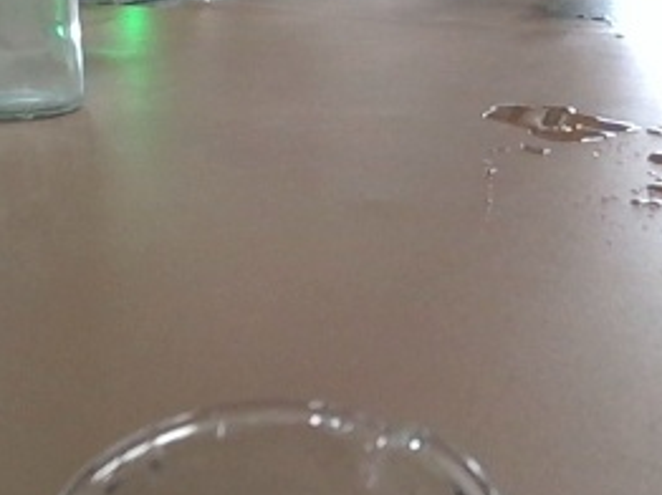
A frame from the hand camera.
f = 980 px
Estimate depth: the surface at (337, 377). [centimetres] Approximately 26.6 cm.
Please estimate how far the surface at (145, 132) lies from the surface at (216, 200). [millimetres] I get 130 mm.
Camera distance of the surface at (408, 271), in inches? I'd estimate 13.3 in.
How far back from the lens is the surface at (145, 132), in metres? The surface at (145, 132) sits about 0.521 m away.
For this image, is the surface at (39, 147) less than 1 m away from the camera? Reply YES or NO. YES
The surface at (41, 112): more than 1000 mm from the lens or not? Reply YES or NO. NO
